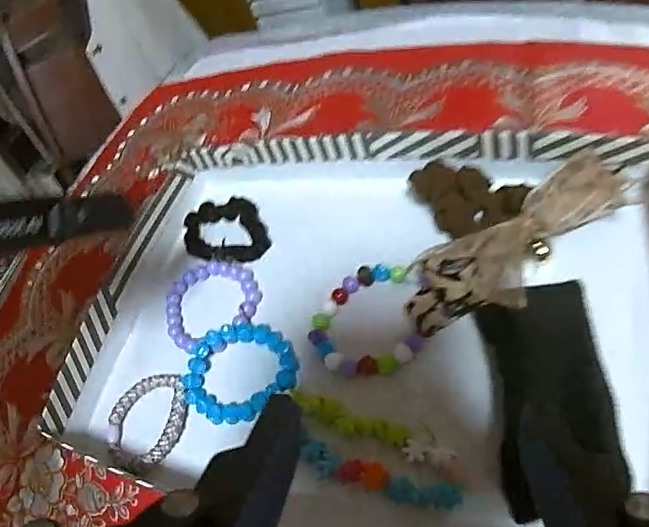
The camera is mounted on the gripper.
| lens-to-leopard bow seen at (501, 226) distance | 9.1 inches |
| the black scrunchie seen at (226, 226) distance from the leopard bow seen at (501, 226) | 7.7 inches |
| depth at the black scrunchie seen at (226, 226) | 13.8 inches |
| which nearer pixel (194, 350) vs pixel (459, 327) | pixel (459, 327) |
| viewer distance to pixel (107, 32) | 33.1 inches |
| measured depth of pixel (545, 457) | 3.5 inches |
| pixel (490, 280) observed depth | 8.6 inches |
